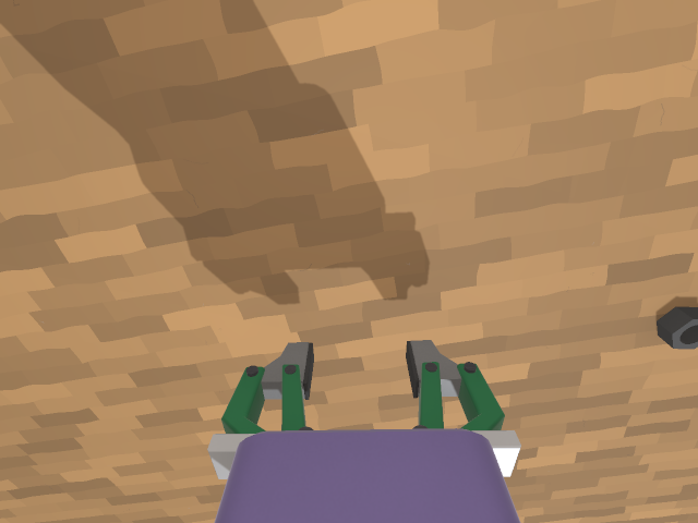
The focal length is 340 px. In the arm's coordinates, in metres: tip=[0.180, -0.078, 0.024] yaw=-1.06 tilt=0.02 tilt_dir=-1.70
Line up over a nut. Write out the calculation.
Nut: pixel (676, 325)
Going straight down, the gripper lands at: (357, 316)
Error right in the image ~ 0.158 m
Error up in the image ~ -0.005 m
Image right, in the arm's axes = (cos(yaw), sin(yaw)) = (cos(-1.06), sin(-1.06)) = (0.489, -0.872)
Image up, in the arm's axes = (-sin(yaw), cos(yaw)) = (0.872, 0.489)
Move = error right * image right + error up * image up = 0.158 * (0.489, -0.872) + (-0.005) * (0.872, 0.489) = (0.073, -0.140) m
Target = tip + move = (0.180, -0.078) + (0.073, -0.140) = (0.253, -0.218) m
Distance to move = sqrt(0.073**2 + (-0.140)**2) = 0.158 m
Lined up already (within 0.02 m)? 0.158 >= 0.02, so no
